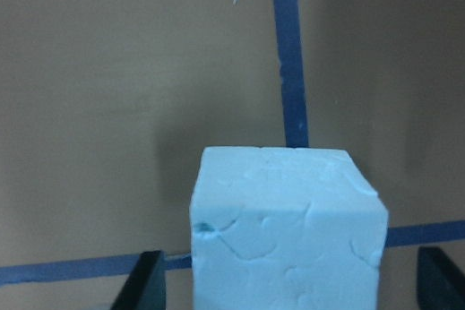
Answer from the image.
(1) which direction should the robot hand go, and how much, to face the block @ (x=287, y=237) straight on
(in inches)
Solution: left 0.1 inches / up 0.9 inches
